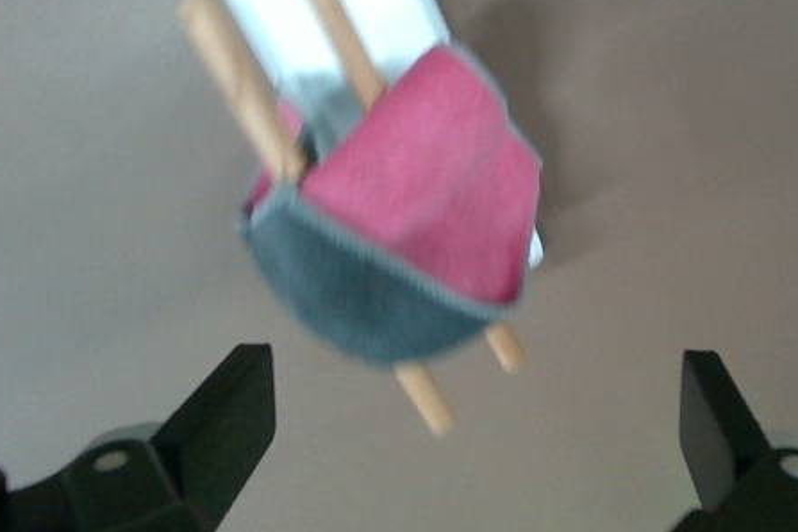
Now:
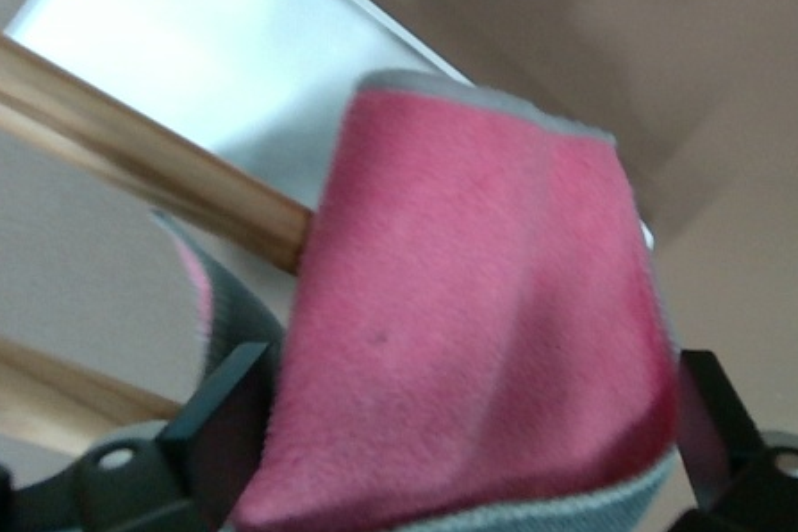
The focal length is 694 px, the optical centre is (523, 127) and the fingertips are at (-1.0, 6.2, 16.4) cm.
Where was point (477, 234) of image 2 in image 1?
[454, 137]
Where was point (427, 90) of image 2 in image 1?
[462, 61]
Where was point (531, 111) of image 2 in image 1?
[504, 107]
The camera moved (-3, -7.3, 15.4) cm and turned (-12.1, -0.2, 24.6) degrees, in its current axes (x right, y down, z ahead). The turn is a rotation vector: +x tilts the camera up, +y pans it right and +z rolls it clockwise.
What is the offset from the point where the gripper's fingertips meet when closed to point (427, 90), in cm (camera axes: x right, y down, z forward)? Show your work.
Same point in image 1: (462, 61)
Lens distortion: small
Without the rotation = (462, 61) rotated by (12.1, 0.2, -24.6) degrees = (407, -55)
Parallax in y = -55 - 90 = -145 px
Pixels from centre = -55 - 127 = -182 px
Depth = (focal length * move down - pixels from centre * move ahead) / parallax = (694 * (-7.3) - (-182) * 15.4) / (-145) = (-5066.2 - (-2802.8)) / (-145) = -2263.4 / (-145) = 15.6 cm
Right of the camera = (x - centre x) * depth / focal length = (427 - 523) * 15.6 / 694 = -2.2 cm
Down from the camera = (y - centre y) * depth / focal length = (90 - 127) * 15.6 / 694 = -0.8 cm
Offset = (right, down, depth) - fingertips = (-2.2, -0.8, 15.6) - (-1.0, 6.2, 16.4) = (-1.2, -7.0, -0.8) cm
Between the fingers? no
